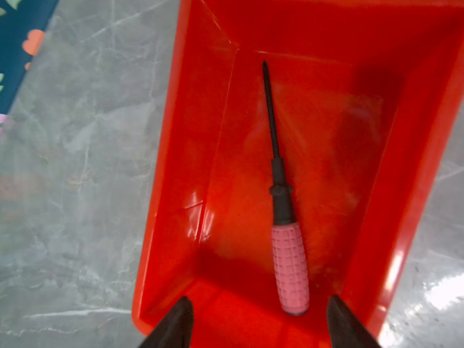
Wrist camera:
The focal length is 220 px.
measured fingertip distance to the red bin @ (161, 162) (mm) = 86
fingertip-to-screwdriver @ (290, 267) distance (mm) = 52
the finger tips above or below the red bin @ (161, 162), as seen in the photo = below
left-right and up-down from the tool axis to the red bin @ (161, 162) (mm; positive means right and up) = (-50, 43)
